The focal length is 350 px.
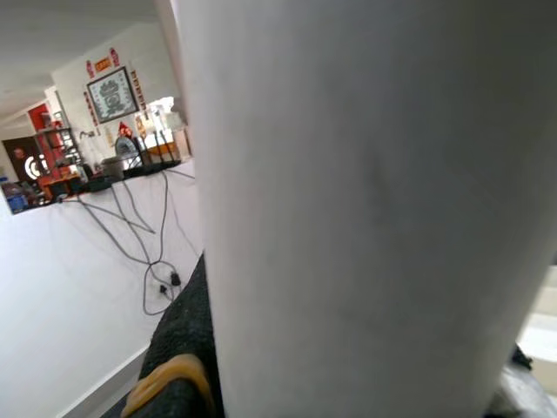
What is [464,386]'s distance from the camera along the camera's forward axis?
0.061 m

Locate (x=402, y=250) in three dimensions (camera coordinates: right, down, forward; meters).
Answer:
(0.019, 0.007, 0.054)

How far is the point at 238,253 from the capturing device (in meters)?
0.062

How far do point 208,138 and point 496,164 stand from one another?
0.146ft

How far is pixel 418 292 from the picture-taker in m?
0.056

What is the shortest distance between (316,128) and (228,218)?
0.073 ft

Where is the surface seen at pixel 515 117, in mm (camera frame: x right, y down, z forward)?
(32, -12, 47)

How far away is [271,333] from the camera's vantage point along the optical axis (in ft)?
0.206

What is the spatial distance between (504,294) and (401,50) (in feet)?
0.138

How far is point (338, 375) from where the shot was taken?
2.45 inches

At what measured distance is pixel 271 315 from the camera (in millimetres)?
62

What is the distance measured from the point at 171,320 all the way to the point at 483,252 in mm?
59

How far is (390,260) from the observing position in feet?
0.179

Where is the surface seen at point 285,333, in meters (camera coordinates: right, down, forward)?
(0.001, 0.023, 0.062)

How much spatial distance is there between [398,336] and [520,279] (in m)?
0.022

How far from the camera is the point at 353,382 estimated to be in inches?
2.44

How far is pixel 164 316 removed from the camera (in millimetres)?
78

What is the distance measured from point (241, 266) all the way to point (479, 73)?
46 mm
